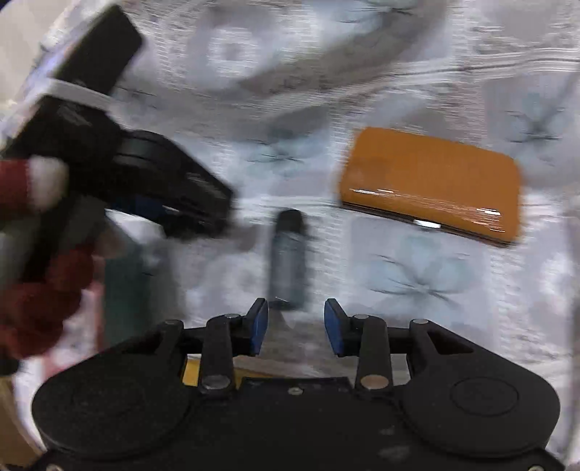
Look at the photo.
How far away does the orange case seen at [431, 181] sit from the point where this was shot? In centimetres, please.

about 17.1cm

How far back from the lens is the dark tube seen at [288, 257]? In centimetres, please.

about 17.5cm

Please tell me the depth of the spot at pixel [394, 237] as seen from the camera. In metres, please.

about 0.180m

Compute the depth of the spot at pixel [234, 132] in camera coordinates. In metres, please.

about 0.240m

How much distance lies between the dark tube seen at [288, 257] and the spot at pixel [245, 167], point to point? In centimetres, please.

about 12.5cm

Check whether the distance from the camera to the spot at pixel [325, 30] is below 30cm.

yes

